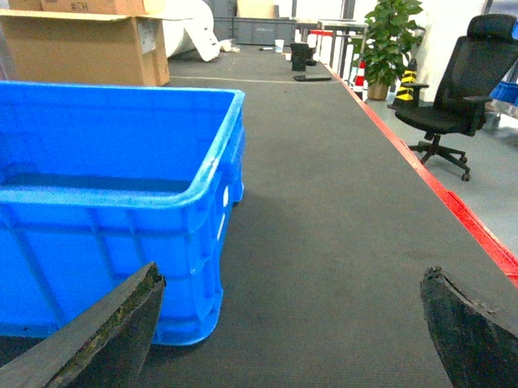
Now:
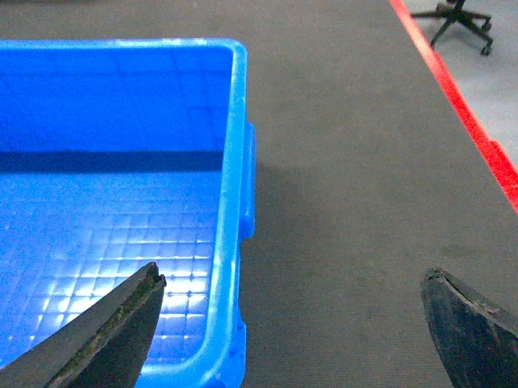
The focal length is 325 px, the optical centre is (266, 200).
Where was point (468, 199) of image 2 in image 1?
[428, 223]
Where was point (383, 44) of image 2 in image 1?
[359, 133]
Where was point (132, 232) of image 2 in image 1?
hidden
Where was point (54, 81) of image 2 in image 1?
[104, 112]
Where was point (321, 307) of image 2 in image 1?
[294, 285]
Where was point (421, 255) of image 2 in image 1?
[385, 256]
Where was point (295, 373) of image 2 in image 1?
[265, 328]
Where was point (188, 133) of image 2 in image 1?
[196, 162]
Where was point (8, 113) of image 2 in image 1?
[62, 139]
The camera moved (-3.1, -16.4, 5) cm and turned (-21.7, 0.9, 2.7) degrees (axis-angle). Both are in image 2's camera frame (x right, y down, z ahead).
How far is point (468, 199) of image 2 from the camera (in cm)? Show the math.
In image 1: (428, 223)
Lens distortion: small
With the camera's turn undone = (428, 223) rotated by (21.7, -0.9, -2.7) degrees = (428, 89)
Shift in y = 89 - 199 = -110 px
Pixels from centre = 89 - 200 = -111 px
Depth = (focal length * move down - pixels from centre * move ahead) / shift = (325 * (-16.4) - (-111) * 5) / (-110) = (-5330 - (-555)) / (-110) = -4775 / (-110) = 43.4 cm
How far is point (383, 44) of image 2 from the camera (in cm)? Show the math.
In image 1: (359, 133)
Lens distortion: small
With the camera's turn undone = (359, 133) rotated by (21.7, -0.9, -2.7) degrees = (362, -18)
Shift in y = -18 - 44 = -62 px
Pixels from centre = -18 - 200 = -218 px
Depth = (focal length * move down - pixels from centre * move ahead) / shift = (325 * (-16.4) - (-218) * 5) / (-62) = (-5330 - (-1090)) / (-62) = -4240 / (-62) = 68.4 cm
